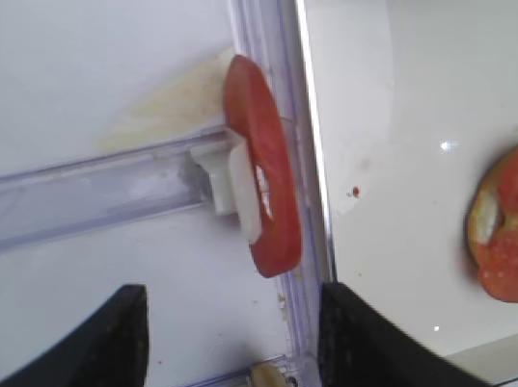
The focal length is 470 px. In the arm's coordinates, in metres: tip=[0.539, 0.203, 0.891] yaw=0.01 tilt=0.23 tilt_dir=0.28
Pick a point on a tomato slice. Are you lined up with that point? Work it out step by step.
Tomato slice: pixel (251, 110)
Where the gripper would land: (178, 193)
Error right in the picture ~ 0.022 m
Error up in the picture ~ 0.045 m
Picture right, in the arm's axes = (cos(yaw), sin(yaw)) = (cos(0.01), sin(0.01)) = (1.000, 0.010)
Picture up, in the arm's axes = (-sin(yaw), cos(yaw)) = (-0.010, 1.000)
Move = error right * picture right + error up * picture up = 0.022 * (1.000, 0.010) + 0.045 * (-0.010, 1.000) = (0.022, 0.045) m
New position = tip + move = (0.539, 0.203) + (0.022, 0.045) = (0.561, 0.248) m
Distance to move = sqrt(0.022**2 + 0.045**2) = 0.050 m
Lined up (within 0.02 m)? 0.050 >= 0.02, so no
